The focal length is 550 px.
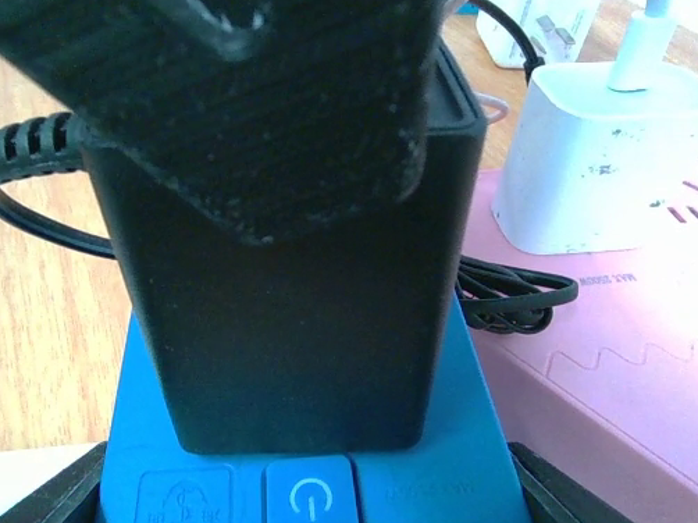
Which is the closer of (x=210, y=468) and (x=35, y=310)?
(x=210, y=468)

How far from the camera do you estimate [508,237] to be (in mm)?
155

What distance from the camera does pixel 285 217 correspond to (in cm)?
4.4

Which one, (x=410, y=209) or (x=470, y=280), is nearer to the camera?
(x=410, y=209)

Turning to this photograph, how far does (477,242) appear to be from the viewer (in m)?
0.153

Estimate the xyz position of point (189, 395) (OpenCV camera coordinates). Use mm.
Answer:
(-20, 17, 66)

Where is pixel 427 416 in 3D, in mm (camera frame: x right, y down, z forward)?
(12, 23, 83)

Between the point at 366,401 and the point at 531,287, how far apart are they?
0.210ft

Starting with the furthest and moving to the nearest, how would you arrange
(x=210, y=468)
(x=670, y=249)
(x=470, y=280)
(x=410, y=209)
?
1. (x=670, y=249)
2. (x=470, y=280)
3. (x=210, y=468)
4. (x=410, y=209)

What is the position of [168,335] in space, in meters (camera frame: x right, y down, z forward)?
(-0.020, 0.008, 0.059)

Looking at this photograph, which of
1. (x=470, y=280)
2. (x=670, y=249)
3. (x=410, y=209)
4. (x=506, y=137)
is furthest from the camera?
(x=506, y=137)

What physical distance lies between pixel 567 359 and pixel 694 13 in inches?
18.84

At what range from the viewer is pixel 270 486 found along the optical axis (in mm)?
72

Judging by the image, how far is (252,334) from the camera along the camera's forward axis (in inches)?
2.33

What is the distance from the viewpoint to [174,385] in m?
0.064

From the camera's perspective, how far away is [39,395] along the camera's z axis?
0.179 m

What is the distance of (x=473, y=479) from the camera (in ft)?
0.249

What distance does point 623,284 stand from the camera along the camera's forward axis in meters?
0.145

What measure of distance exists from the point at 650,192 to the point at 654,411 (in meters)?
0.056

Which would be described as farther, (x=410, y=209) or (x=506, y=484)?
(x=506, y=484)

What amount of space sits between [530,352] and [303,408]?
0.076 metres
